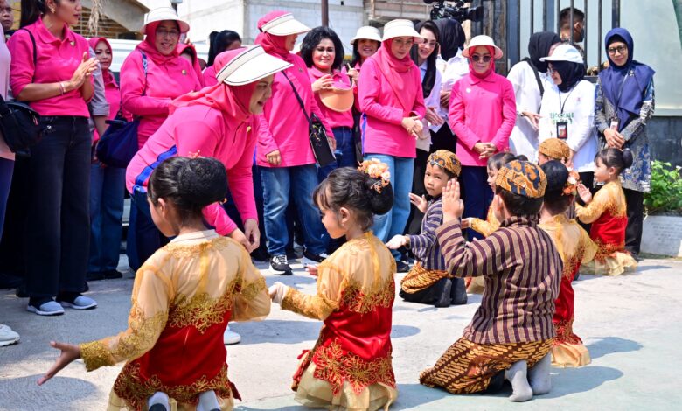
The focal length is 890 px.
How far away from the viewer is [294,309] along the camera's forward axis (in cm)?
394

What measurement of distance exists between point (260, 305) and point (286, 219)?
440 cm

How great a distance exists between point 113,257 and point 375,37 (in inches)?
125

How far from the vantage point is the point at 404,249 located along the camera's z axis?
7867 mm

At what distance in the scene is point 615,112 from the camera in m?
8.27

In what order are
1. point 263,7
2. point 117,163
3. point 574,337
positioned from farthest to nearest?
point 263,7 → point 117,163 → point 574,337

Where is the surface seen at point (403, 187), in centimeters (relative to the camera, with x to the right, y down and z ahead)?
(52, -15, 744)

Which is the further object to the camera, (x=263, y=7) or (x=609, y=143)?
(x=263, y=7)

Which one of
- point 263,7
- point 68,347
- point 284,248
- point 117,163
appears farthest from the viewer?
point 263,7

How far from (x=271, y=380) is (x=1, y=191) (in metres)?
1.91

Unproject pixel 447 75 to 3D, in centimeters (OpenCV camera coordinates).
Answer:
(102, -125, 856)

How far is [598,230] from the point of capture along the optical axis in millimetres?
7875

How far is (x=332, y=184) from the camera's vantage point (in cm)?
411

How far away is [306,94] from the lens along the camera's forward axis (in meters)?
7.18

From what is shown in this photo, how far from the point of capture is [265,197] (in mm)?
7289

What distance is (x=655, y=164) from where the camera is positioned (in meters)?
9.12

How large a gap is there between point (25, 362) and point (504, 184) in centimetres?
262

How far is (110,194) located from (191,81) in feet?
4.45

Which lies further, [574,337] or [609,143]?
[609,143]

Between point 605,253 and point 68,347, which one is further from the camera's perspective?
point 605,253

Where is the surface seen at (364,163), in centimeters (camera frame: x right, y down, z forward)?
(11, -20, 418)

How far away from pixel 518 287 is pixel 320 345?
0.98 meters

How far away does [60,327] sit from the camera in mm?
5273
